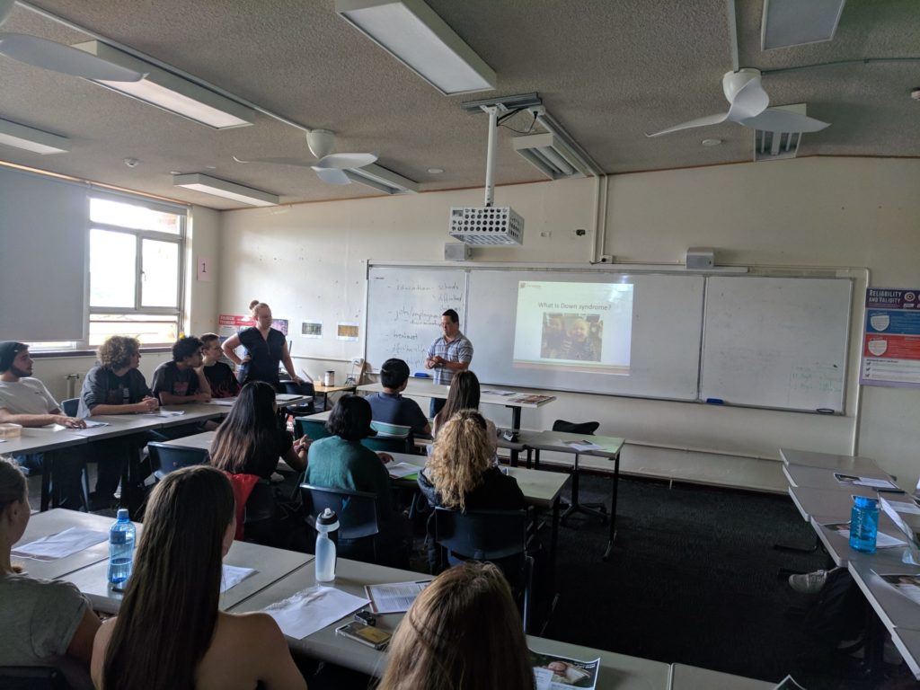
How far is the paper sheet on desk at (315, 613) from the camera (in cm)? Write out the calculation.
Opposite edges: (283, 634), (364, 598)
Physical span ~ 24.7 cm
Apparent span = sqrt((364 - 283)**2 + (634 - 598)**2) = 89 px
Focal length ~ 590 px
Depth = focal length * physical span / apparent span = 590 * 24.7 / 89 = 163.7 cm
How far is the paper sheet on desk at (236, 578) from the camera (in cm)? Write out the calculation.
Opposite edges: (222, 572), (255, 572)
Physical span ~ 10.4 cm
Apparent span = 255 - 222 = 33 px
Depth = focal length * physical span / apparent span = 590 * 10.4 / 33 = 185.9 cm
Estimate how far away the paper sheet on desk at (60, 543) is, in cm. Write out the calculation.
Opposite edges: (12, 552), (108, 534)
Physical span ~ 33.3 cm
Apparent span = sqrt((108 - 12)**2 + (552 - 534)**2) = 98 px
Depth = focal length * physical span / apparent span = 590 * 33.3 / 98 = 200.5 cm
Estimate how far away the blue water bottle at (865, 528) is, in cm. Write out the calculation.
Opposite edges: (866, 496), (861, 552)
Physical span ~ 21.5 cm
Apparent span = sqrt((866 - 861)**2 + (552 - 496)**2) = 56 px
Depth = focal length * physical span / apparent span = 590 * 21.5 / 56 = 226.5 cm
